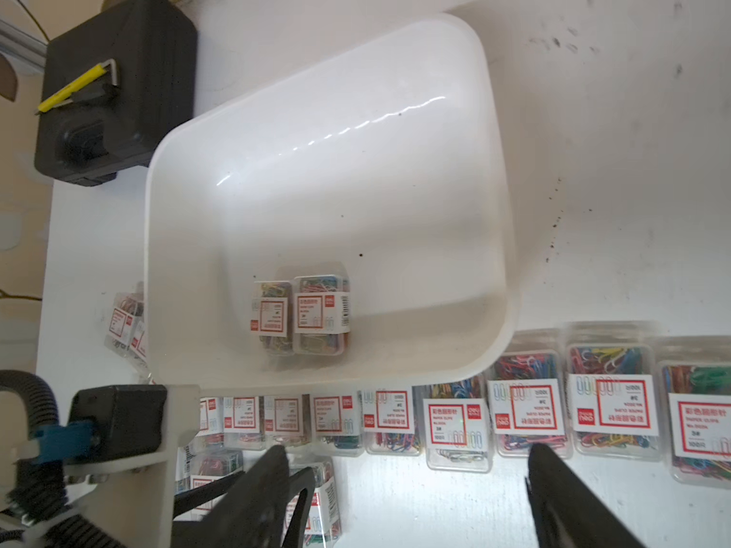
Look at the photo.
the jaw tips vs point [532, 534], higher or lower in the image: higher
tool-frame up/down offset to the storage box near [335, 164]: up 1.6 inches
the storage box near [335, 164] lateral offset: left 2.9 inches
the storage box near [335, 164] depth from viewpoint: 13.0 inches
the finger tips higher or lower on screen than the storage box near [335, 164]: lower
